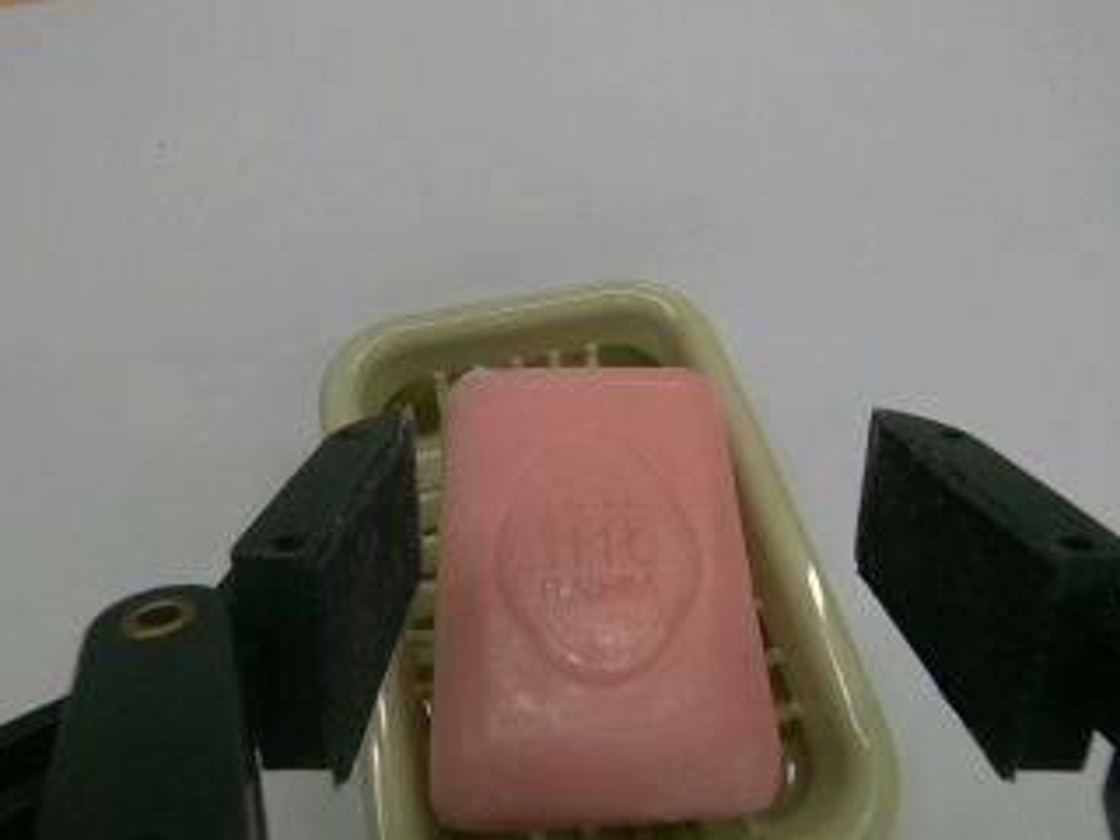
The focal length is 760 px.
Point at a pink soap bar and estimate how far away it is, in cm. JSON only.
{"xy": [603, 715], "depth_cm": 10.0}
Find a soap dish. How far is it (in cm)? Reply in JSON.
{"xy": [607, 323], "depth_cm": 17.0}
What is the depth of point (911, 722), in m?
0.15
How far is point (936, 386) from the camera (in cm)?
19.7
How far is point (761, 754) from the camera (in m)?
0.10
